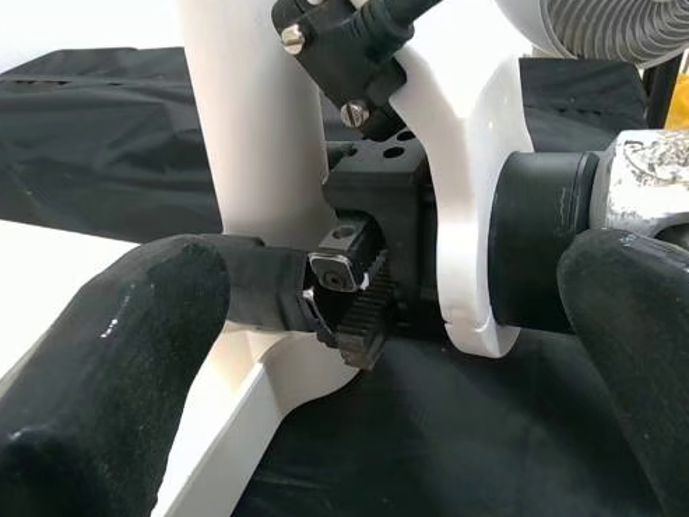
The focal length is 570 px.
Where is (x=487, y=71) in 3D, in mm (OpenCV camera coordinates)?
(29, -39, 117)

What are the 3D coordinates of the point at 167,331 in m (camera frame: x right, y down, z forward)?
(-0.023, 0.010, 0.075)

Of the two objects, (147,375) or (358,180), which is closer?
(147,375)

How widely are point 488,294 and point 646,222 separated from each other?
1.52 inches

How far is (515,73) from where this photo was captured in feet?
0.421

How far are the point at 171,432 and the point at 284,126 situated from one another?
3.84 inches

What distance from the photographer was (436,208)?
0.436 feet

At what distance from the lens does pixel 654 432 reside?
0.075 m

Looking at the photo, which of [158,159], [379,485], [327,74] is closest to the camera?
[327,74]

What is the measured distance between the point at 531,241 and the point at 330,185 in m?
0.050

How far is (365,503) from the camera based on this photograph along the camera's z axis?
165 mm

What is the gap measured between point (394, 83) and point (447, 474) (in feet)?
0.377

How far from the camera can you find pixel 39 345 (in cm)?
6.6

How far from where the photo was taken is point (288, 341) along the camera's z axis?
6.61 inches

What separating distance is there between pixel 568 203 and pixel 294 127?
0.075m

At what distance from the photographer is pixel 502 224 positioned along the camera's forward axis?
12.9 cm

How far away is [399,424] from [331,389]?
0.080ft

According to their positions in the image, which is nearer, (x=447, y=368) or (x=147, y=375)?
(x=147, y=375)

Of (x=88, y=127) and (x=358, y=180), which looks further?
(x=88, y=127)

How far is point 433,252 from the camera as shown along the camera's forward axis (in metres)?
0.139

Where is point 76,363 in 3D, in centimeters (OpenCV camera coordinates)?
(-2.9, 1.1, 6.1)

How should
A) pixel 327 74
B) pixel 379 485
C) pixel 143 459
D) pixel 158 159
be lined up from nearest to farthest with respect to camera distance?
pixel 143 459 → pixel 327 74 → pixel 379 485 → pixel 158 159

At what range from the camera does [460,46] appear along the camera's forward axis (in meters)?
0.113
